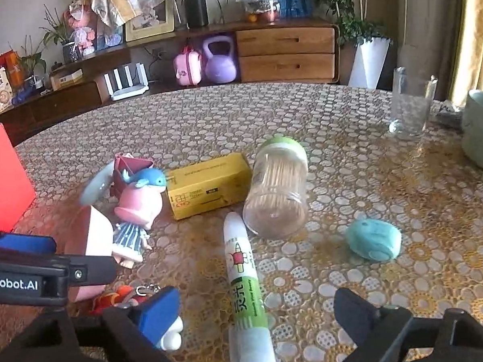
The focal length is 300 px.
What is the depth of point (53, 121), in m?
1.57
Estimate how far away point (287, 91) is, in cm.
45.9
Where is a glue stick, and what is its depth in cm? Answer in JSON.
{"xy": [246, 296], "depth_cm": 16.9}
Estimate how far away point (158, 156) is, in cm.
33.6
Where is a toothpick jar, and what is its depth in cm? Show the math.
Position in the image: (278, 187)
Edge pixels: (250, 183), (306, 193)
Apparent size = √((306 - 250)² + (193 - 183)²) = 57 px
Physical size ≈ 4.0 cm
Depth = focal length × physical size / apparent size = 300 × 4.0 / 57 = 21.1 cm
